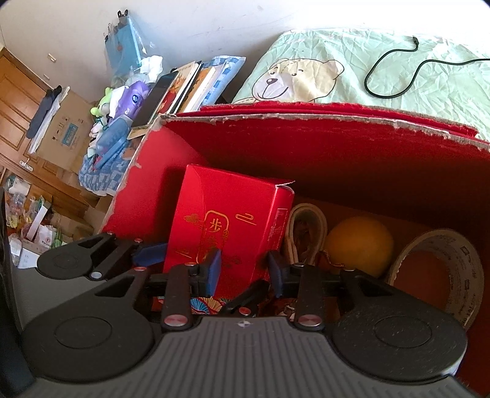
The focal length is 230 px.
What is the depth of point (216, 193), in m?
0.15
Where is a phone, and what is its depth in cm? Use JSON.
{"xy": [150, 107], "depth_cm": 43.5}
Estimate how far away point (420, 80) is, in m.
0.20
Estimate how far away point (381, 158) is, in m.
0.11
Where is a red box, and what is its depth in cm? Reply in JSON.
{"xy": [239, 214], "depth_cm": 13.9}
